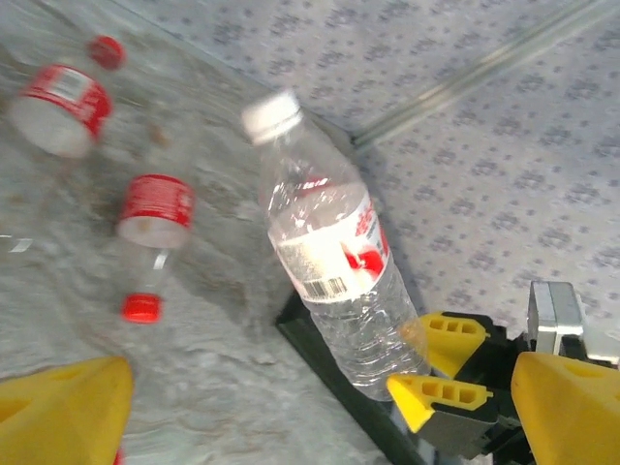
Switching sharp focus from the white-labelled bottle at <325, 232> to the white-and-red labelled bottle at <153, 228>, should the focus distance move nearer or farther? farther
Looking at a transparency of this image from the side where it reads correctly, is the white-and-red labelled bottle at <153, 228> to the left or right? left
If this image were projected onto a thin translucent screen, which side of the white-labelled bottle at <325, 232> would the white-and-red labelled bottle at <153, 228> seem to be on, left or right, to someone standing behind the screen? right
Would the white-labelled bottle at <325, 232> need a longer hook than the white-and-red labelled bottle at <153, 228> to pull it in to the camera? no
